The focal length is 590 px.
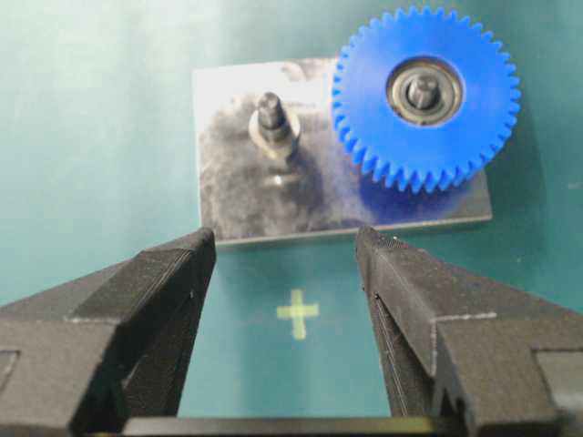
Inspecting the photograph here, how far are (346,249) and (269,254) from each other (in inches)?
1.68

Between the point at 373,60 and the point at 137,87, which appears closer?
the point at 373,60

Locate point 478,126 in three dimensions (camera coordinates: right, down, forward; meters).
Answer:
(0.083, -0.044, 0.257)

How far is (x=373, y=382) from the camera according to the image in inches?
12.04

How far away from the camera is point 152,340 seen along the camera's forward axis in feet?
0.355

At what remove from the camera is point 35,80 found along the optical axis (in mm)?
362

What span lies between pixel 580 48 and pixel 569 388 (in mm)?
320

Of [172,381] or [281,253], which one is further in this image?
[281,253]

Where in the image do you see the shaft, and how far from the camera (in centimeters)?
[421,88], 25.8 centimeters

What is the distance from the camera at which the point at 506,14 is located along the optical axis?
13.78 inches

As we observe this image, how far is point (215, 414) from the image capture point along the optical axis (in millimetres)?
309

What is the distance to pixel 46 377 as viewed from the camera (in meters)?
0.079

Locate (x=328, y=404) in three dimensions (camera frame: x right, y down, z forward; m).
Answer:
(0.021, 0.092, 0.305)

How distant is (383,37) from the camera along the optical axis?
26.7cm

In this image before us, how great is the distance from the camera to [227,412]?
308 mm

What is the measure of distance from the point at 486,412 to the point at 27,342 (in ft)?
0.208

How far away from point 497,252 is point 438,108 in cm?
9.7

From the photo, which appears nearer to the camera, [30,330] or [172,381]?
[30,330]
